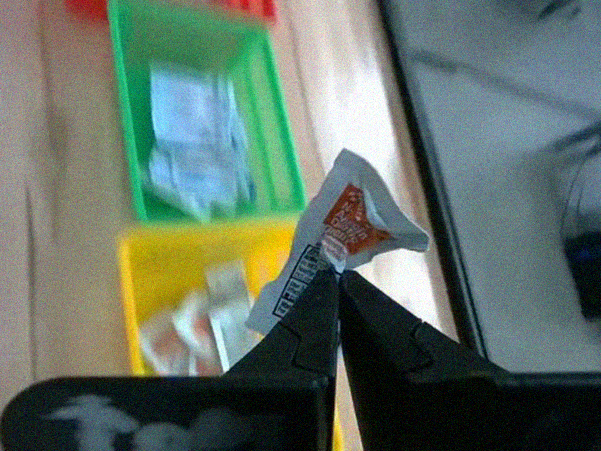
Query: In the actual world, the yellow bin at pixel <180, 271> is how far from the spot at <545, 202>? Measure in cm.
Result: Approximately 271.5 centimetres.
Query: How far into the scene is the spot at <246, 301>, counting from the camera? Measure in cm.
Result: Approximately 29.3 centimetres.
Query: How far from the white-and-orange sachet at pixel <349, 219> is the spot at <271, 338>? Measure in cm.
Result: Approximately 5.3 centimetres.
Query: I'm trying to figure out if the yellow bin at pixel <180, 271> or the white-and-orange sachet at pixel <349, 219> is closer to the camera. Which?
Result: The white-and-orange sachet.
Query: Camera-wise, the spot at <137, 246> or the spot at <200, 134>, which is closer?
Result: The spot at <137, 246>.
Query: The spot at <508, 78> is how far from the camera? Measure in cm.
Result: Approximately 261.3 centimetres.
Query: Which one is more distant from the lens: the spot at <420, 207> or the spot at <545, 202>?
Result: The spot at <545, 202>.
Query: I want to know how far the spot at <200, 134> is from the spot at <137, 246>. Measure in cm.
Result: Approximately 10.3 centimetres.
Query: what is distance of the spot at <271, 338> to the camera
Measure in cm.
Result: Approximately 6.9 centimetres.
